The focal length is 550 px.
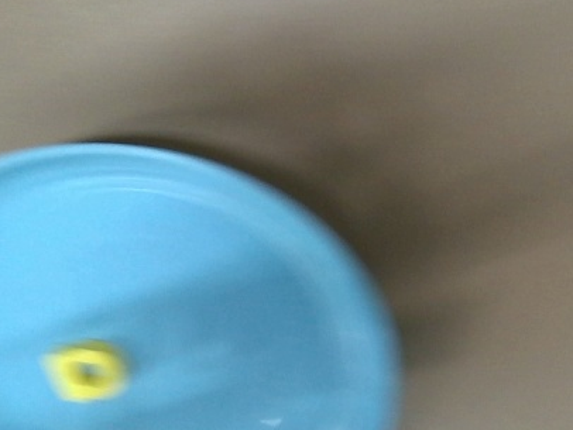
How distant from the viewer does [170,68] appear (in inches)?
7.41

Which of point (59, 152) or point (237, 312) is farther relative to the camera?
point (237, 312)

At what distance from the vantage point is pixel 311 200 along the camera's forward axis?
0.671 ft

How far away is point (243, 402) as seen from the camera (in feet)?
0.745

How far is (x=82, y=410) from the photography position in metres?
0.227

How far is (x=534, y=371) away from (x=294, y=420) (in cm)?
10.9

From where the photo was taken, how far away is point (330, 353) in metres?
0.214

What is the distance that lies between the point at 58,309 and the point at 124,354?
0.100ft

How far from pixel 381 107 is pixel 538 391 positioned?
0.494 ft

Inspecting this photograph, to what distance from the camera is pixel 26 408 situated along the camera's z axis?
0.738ft

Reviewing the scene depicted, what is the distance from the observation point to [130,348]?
8.55 inches

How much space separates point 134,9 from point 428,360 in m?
0.176

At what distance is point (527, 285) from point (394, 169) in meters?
0.078

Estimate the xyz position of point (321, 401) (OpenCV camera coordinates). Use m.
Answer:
(0.015, 0.078, 0.223)

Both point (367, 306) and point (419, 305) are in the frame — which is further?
point (419, 305)

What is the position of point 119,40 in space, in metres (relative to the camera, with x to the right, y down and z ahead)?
(-0.054, -0.057, 0.185)

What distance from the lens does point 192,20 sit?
7.22 inches

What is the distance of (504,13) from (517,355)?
0.465 feet

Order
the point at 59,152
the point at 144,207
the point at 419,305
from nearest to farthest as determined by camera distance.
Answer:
the point at 59,152 → the point at 144,207 → the point at 419,305

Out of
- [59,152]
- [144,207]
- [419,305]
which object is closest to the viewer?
[59,152]

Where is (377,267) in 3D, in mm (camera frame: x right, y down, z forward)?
(36, 21, 214)

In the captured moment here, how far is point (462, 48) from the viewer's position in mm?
188
